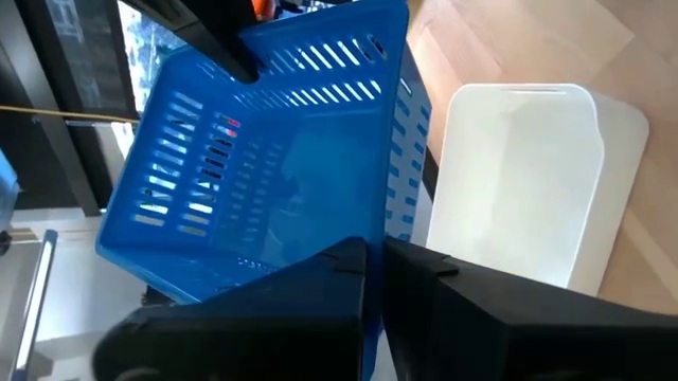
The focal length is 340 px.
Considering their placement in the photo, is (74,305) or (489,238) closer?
(489,238)

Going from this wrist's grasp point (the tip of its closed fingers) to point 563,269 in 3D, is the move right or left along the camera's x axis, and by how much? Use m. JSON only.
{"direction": "right", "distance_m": 0.199}

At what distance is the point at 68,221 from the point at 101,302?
870 millimetres

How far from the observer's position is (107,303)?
338.0cm

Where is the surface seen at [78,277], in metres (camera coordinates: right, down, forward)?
(-2.590, 0.829, 3.336)

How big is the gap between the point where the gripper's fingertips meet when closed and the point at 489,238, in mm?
328

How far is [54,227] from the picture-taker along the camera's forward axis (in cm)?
334.7

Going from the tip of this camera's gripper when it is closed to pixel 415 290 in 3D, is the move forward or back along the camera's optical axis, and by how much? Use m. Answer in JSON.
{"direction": "back", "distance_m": 0.037}

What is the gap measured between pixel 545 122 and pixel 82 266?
13.727 feet

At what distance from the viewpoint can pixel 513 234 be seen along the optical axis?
1.235ft

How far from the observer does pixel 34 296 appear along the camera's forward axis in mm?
3172

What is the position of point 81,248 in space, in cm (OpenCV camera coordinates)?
(-260.8, 54.5, 338.7)

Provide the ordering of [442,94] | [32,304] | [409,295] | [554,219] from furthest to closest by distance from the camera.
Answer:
[32,304], [442,94], [554,219], [409,295]

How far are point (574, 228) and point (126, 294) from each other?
13.346 feet

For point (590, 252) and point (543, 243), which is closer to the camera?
point (590, 252)

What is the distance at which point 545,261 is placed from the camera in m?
0.340

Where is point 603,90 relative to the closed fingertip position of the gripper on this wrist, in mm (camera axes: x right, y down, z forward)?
(213, -107, 180)

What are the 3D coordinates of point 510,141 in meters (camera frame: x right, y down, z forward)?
(0.183, -0.057, 0.372)

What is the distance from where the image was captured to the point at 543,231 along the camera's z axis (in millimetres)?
343

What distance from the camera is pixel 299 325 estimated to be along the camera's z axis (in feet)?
0.115

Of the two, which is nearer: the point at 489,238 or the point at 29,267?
the point at 489,238

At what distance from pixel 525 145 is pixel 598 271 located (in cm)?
13.9

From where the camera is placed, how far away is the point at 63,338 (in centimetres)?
322.8

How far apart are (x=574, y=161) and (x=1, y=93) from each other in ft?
11.416

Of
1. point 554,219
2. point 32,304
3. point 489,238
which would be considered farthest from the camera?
point 32,304

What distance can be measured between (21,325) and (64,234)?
86.1cm

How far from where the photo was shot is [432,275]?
0.064m
